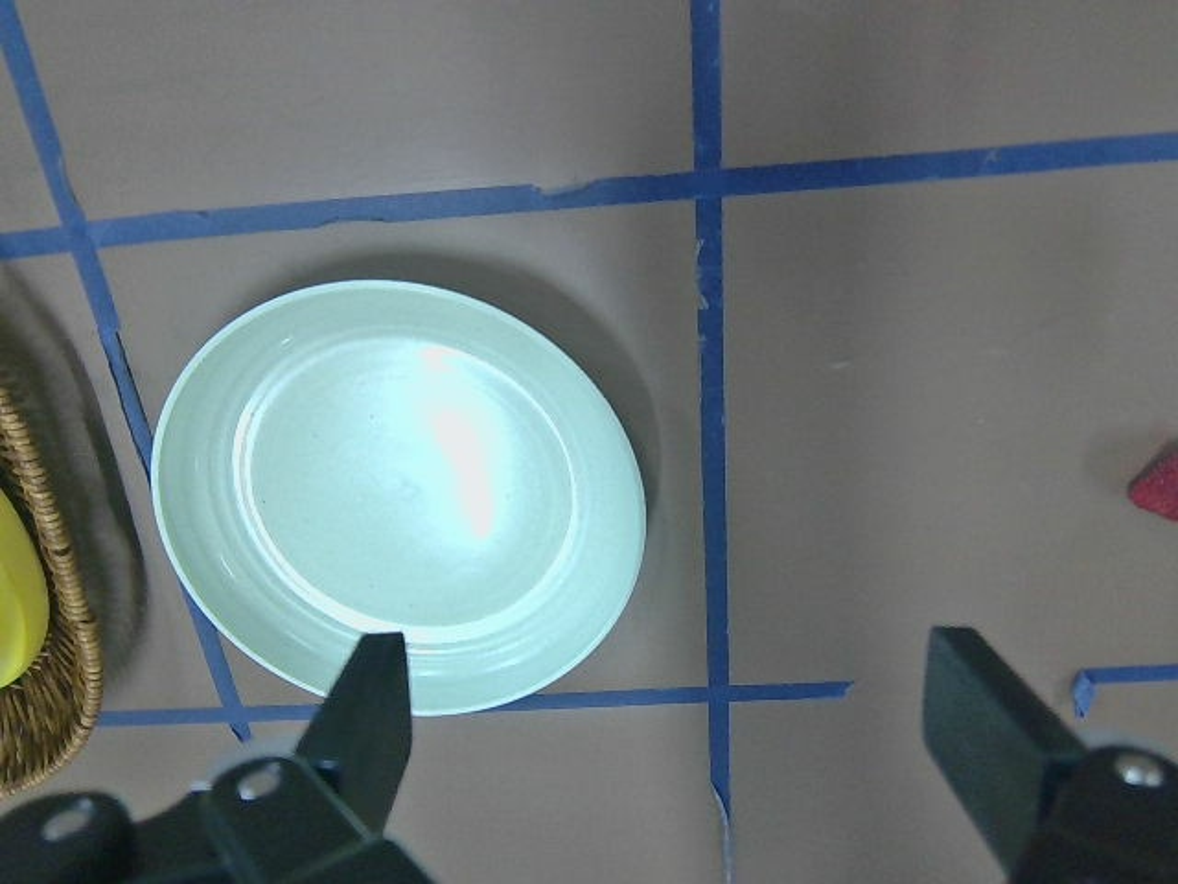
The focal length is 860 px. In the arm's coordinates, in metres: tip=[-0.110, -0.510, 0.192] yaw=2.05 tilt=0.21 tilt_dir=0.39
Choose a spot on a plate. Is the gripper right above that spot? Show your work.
Plate: at (387, 459)
Going straight down, the gripper lands at: (650, 340)
Gap right in the image ≈ -0.107 m
Gap up in the image ≈ -0.048 m
Image right, in the arm's axes = (cos(yaw), sin(yaw)) = (cos(2.05), sin(2.05)) = (-0.461, 0.887)
Image up, in the arm's axes = (-sin(yaw), cos(yaw)) = (-0.887, -0.461)
Move = gap right × image right + gap up × image up = -0.107 × (-0.461, 0.887) + (-0.048) × (-0.887, -0.461) = (0.092, -0.073) m
Target = tip + move = (-0.110, -0.510) + (0.092, -0.073) = (-0.018, -0.583) m
Length of the move = √(0.092² + (-0.073)²) = 0.117 m
Lined up (within 0.02 m)? 0.117 ≥ 0.02, so no
